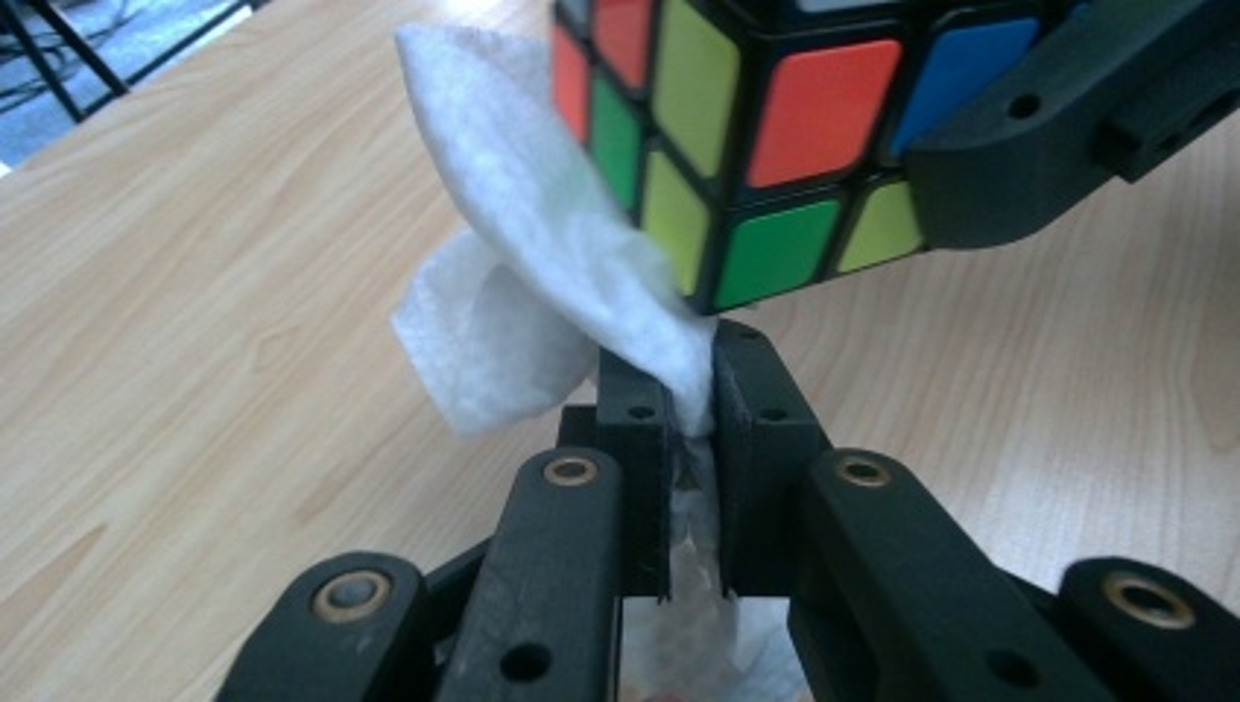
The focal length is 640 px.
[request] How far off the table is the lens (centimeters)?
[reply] 18.4
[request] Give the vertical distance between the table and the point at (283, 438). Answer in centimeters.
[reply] 0.0
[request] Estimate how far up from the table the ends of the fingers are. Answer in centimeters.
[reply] 8.3
